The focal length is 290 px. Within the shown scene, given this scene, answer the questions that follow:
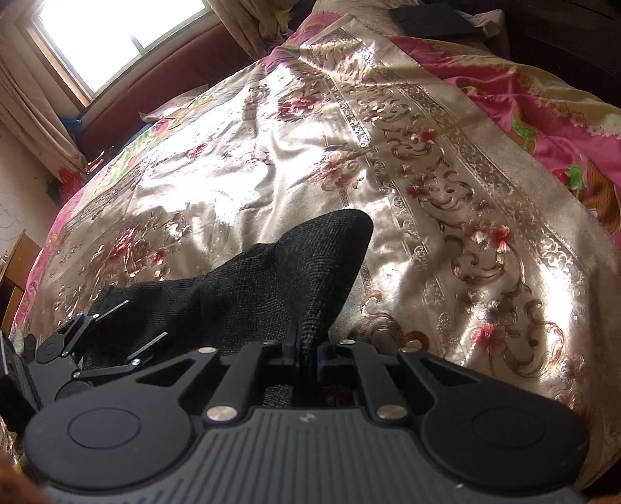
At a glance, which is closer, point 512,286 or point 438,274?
point 512,286

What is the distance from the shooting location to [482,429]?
0.151 feet

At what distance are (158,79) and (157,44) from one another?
0.337m

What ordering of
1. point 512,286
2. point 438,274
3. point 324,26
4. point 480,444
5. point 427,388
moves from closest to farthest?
point 480,444 → point 427,388 → point 512,286 → point 438,274 → point 324,26

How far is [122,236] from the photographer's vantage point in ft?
1.835

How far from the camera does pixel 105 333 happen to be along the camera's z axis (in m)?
0.251

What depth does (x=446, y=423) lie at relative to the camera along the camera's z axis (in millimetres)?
50

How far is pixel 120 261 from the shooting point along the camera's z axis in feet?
1.651

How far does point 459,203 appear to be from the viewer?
25.4 centimetres

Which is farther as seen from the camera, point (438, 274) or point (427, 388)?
point (438, 274)

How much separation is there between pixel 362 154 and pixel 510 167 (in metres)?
0.184

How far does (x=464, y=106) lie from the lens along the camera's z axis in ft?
1.022

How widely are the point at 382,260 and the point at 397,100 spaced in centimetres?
28.6

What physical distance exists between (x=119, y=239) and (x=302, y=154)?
46.1cm

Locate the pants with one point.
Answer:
(279, 279)

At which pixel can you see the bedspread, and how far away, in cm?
(446, 194), 26.7 cm

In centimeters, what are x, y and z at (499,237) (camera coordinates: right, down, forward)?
(16.6, -2.1, 20.9)

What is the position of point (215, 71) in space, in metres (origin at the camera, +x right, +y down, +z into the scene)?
(-0.692, -1.428, 1.744)

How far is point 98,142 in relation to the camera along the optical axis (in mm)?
1851
